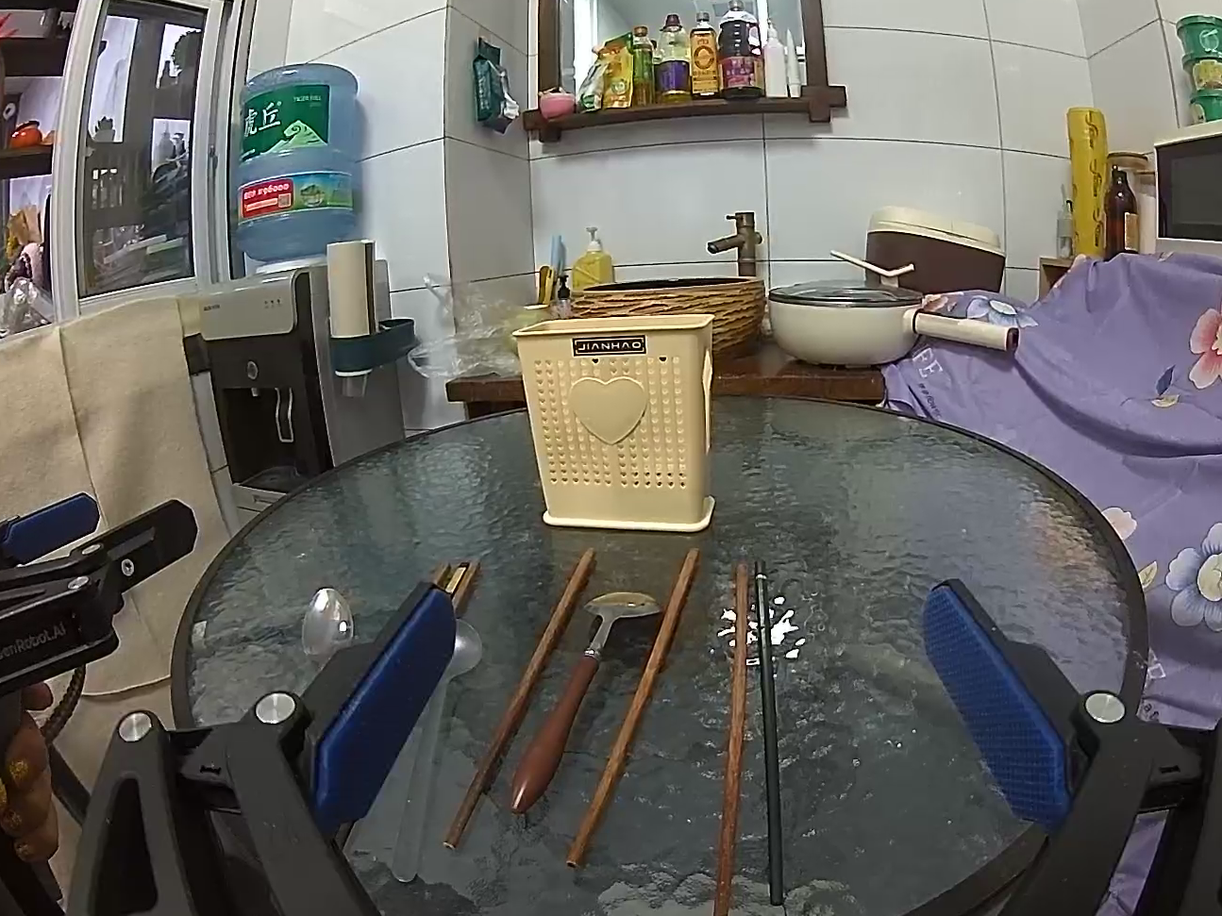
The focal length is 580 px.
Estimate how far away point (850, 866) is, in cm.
15.9
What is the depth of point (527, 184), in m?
1.36
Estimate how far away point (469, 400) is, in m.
1.05
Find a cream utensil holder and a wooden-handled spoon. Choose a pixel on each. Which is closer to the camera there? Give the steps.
Cream utensil holder: pixel (618, 420), depth ≈ 41.9 cm
Wooden-handled spoon: pixel (583, 686), depth ≈ 25.4 cm
Comparison: 25.4 < 41.9
Answer: wooden-handled spoon
